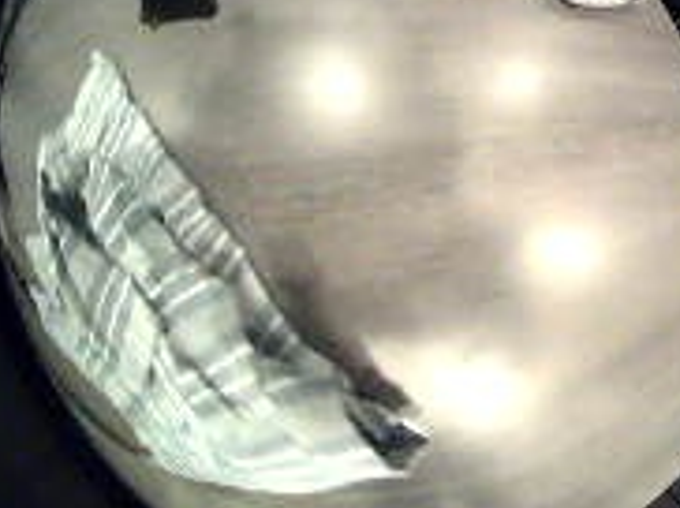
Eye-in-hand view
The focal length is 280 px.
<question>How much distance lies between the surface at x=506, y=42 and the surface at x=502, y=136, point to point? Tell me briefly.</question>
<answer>It's about 9.7 cm.</answer>
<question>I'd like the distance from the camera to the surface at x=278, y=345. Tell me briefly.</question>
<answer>Close to 20.0 cm.</answer>
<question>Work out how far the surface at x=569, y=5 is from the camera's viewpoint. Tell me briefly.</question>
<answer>Depth: 14.6 cm.</answer>
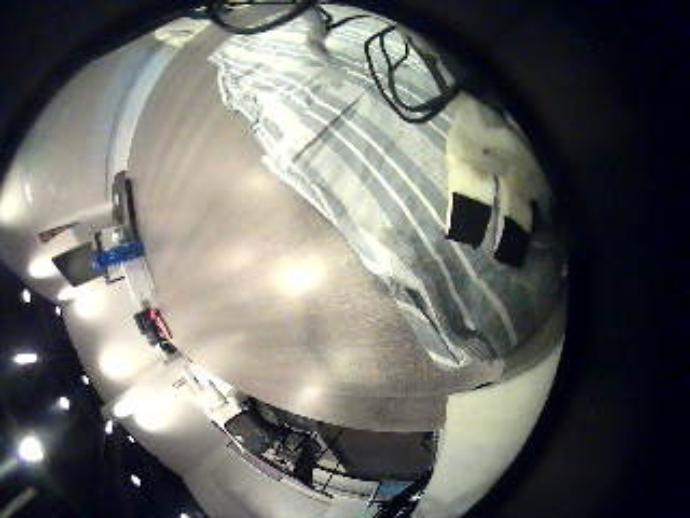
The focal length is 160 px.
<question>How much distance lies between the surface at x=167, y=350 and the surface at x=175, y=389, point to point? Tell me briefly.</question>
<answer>It's about 118.0 cm.</answer>
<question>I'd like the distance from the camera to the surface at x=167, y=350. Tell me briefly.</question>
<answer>Close to 396.2 cm.</answer>
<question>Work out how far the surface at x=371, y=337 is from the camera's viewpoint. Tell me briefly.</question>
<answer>Depth: 14.4 cm.</answer>
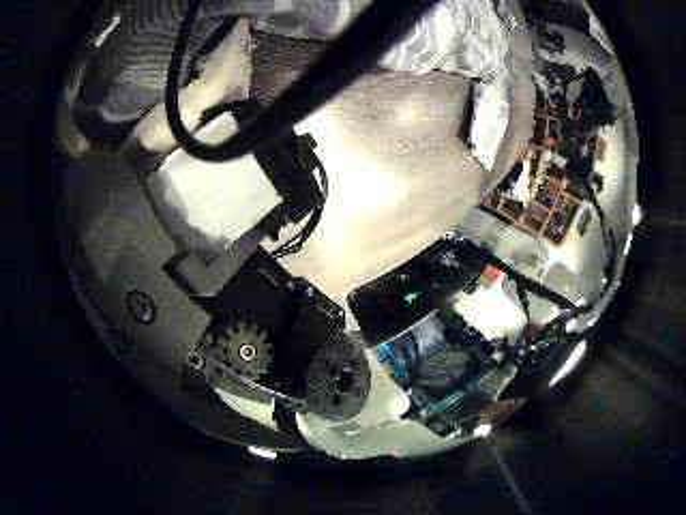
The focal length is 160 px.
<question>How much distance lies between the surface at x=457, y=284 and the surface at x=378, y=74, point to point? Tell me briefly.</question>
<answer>It's about 53.0 cm.</answer>
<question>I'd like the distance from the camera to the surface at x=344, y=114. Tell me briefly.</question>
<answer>Close to 12.2 cm.</answer>
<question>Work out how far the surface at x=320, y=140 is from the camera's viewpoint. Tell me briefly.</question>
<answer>Depth: 12.2 cm.</answer>
